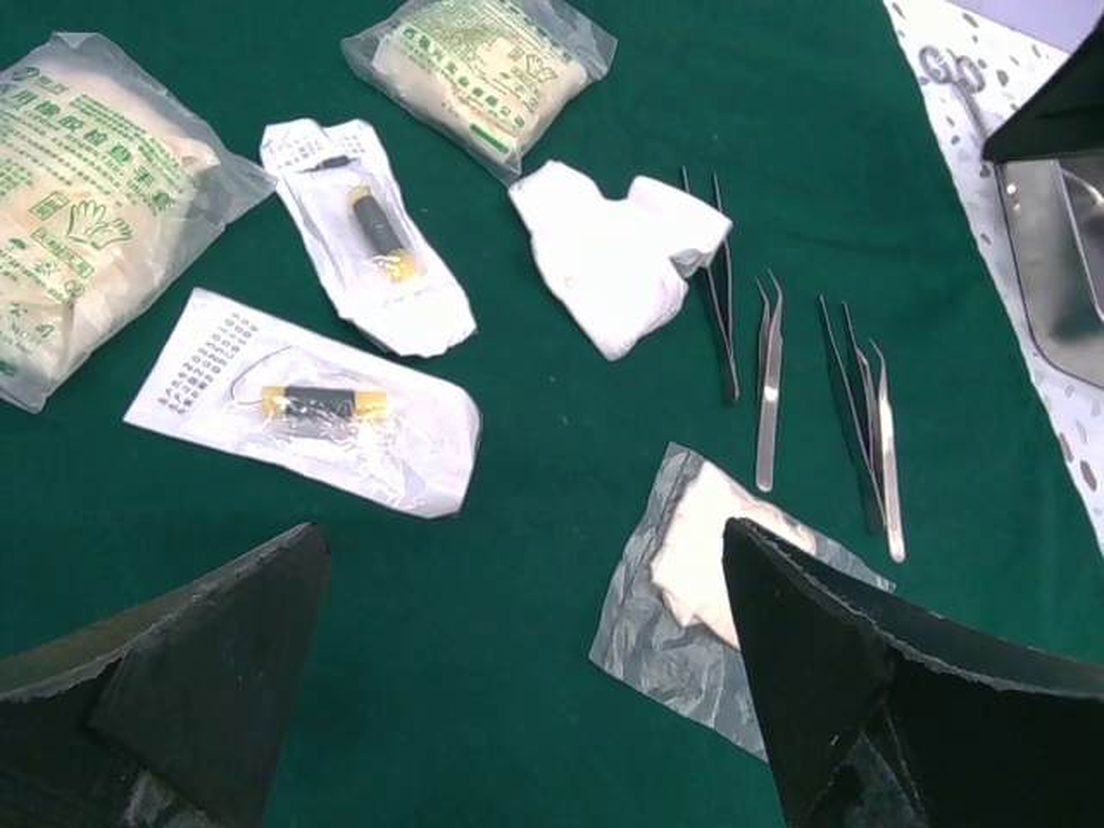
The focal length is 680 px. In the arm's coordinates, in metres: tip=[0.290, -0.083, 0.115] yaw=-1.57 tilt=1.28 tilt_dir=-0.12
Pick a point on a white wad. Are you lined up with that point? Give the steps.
White wad: pixel (613, 250)
Going straight down, the gripper lands at: (427, 598)
Gap right in the picture ≈ 0.070 m
Gap up in the picture ≈ 0.158 m
Picture right, in the arm's axes = (cos(yaw), sin(yaw)) = (cos(-1.57), sin(-1.57)) = (0.001, -1.000)
Picture up, in the arm's axes = (-sin(yaw), cos(yaw)) = (1.000, 0.001)
Move = gap right · picture right + gap up · picture up = 0.070 · (0.001, -1.000) + 0.158 · (1.000, 0.001) = (0.158, -0.070) m
Target = tip + move = (0.290, -0.083) + (0.158, -0.070) = (0.448, -0.153) m
Distance to move = √(0.158² + (-0.070)²) = 0.173 m
Lined up (within 0.02 m)? 0.173 ≥ 0.02, so no
